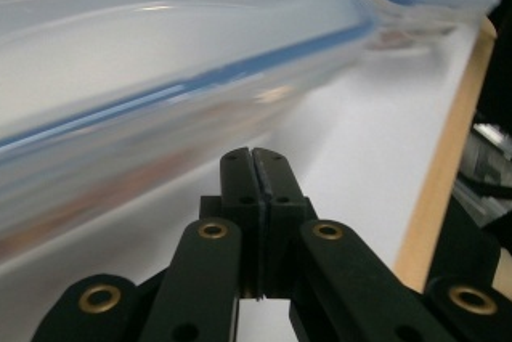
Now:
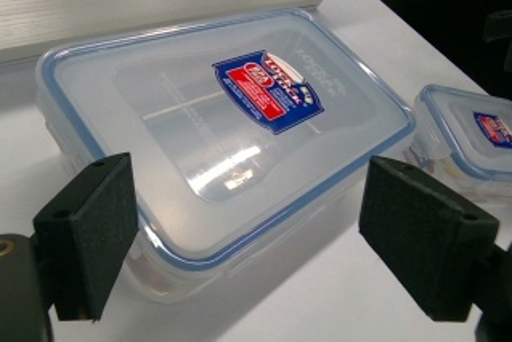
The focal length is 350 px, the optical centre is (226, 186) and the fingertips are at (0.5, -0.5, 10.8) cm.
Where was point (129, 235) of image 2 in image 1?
out of view
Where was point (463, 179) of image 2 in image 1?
[385, 9]
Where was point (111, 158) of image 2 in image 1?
out of view
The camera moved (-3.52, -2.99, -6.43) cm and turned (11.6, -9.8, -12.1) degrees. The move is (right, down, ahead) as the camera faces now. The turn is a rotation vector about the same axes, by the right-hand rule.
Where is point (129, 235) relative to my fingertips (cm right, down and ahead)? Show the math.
Same point in image 1: out of view, so can't triangulate
Depth: about 10.1 cm
Right of the camera = (x - centre x) * depth / focal length = (129 - 226) * 10.1 / 350 = -2.8 cm
Down from the camera = (y - centre y) * depth / focal length = (235 - 186) * 10.1 / 350 = 1.4 cm
From the fingertips = (right, down, depth) - fingertips = (-2.8, 1.4, 10.1) - (0.5, -0.5, 10.8) = (-3.3, 1.9, -0.7) cm
If I closed now, would that point be between the fingertips? maybe
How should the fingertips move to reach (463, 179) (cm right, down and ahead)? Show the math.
Same point in image 1: (385, 9)
Lens distortion: small
With the camera's turn undone = (385, 9) rotated by (-11.6, 9.8, 12.1) degrees = (478, 121)
Shift in y = 121 - 179 = -58 px
Pixels from centre = 121 - 186 = -65 px
Depth = (focal length * move down - pixels from centre * move ahead) / shift = (350 * (-2.99) - (-65) * (-6.43)) / (-58) = (-1046.5 - 417.95) / (-58) = -1464.45 / (-58) = 25.2 cm
Right of the camera: about 17.2 cm
Down from the camera: about -0.6 cm
From the fingertips = (right, down, depth) - fingertips = (17.2, -0.6, 25.2) - (0.5, -0.5, 10.8) = (16.7, -0.1, 14.4) cm
If I closed now, would that point be between the fingertips? no
